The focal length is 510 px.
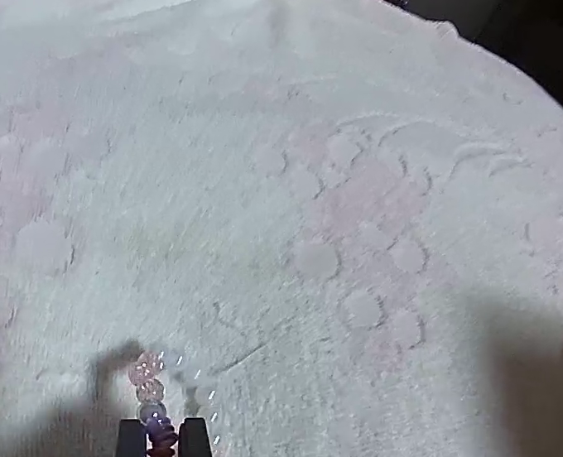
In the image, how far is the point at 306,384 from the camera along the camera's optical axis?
161 mm

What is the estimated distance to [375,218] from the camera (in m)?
0.233

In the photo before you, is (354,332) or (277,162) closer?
(354,332)

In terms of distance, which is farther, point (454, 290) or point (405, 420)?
point (454, 290)

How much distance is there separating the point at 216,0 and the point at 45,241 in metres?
0.286

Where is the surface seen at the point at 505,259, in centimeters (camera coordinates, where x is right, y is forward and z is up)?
(12.3, 25.8, -1.2)

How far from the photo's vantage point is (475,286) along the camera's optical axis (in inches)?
9.07

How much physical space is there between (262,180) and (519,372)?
0.468 ft

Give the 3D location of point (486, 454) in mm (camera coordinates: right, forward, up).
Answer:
(82, 168, -79)

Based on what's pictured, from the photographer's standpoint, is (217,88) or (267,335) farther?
(217,88)

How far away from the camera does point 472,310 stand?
0.218 metres

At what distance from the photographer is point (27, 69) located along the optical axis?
0.227 metres

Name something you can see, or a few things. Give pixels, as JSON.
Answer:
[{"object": "beaded bracelet", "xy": [160, 454]}]

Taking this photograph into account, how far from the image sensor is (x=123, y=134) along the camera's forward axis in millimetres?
211

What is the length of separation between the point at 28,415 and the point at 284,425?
0.077 m

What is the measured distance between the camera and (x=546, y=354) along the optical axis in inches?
8.69

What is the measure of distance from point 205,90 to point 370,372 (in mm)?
164

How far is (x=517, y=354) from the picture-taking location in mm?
211
